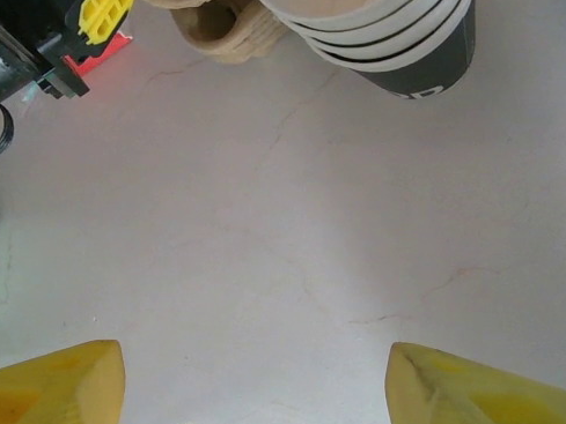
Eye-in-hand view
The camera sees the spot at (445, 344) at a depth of 11.6 inches.
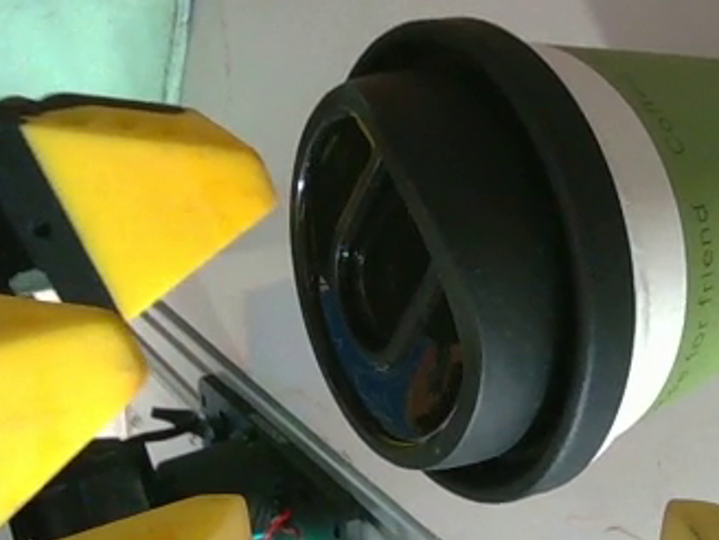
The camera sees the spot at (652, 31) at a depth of 9.5 inches.
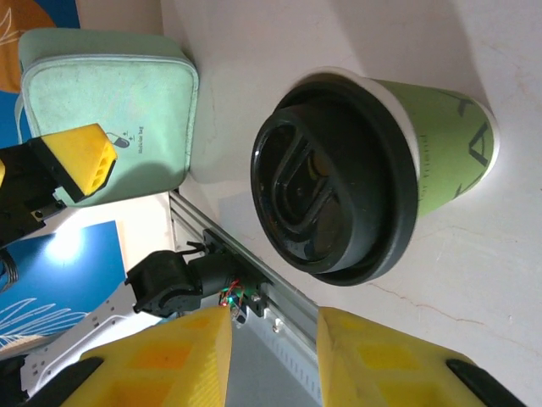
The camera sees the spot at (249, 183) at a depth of 17.5 inches.
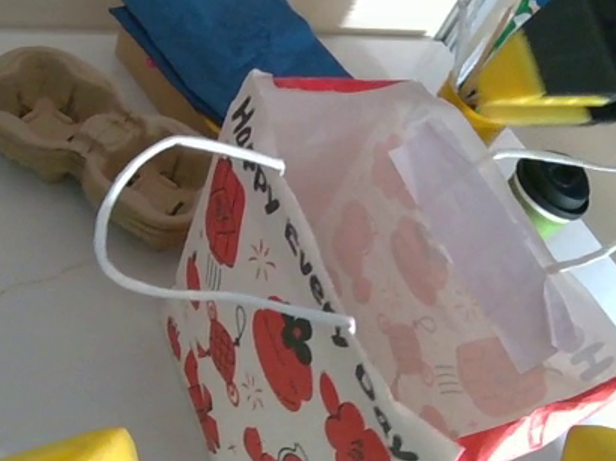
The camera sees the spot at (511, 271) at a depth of 12.1 inches.
